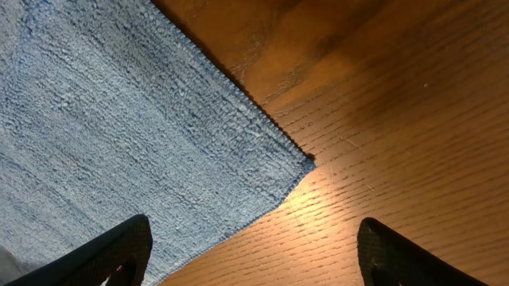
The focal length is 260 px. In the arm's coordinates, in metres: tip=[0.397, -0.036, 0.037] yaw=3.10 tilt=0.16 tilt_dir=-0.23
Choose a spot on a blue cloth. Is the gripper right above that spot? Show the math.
Blue cloth: pixel (135, 134)
Spot straight below the gripper: (266, 172)
Gap right in the image ≈ -0.075 m
Gap up in the image ≈ 0.016 m
Image right, in the arm's axes = (cos(yaw), sin(yaw)) = (cos(3.10), sin(3.10)) = (-0.999, 0.042)
Image up, in the arm's axes = (-sin(yaw), cos(yaw)) = (-0.042, -0.999)
Move = gap right * image right + gap up * image up = -0.075 * (-0.999, 0.042) + 0.016 * (-0.042, -0.999) = (0.074, -0.019) m
Goal = tip + move = (0.397, -0.036) + (0.074, -0.019) = (0.471, -0.055) m
Length of the move = sqrt(0.074^2 + (-0.019)^2) = 0.076 m
Lined up (within 0.02 m)? 0.076 >= 0.02, so no
